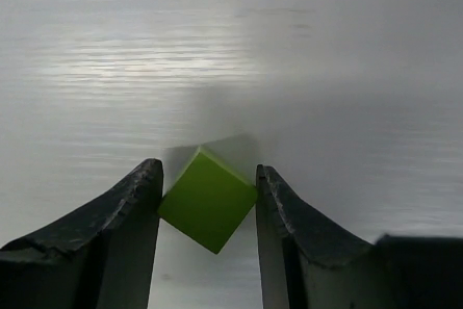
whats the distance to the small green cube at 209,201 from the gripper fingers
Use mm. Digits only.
17
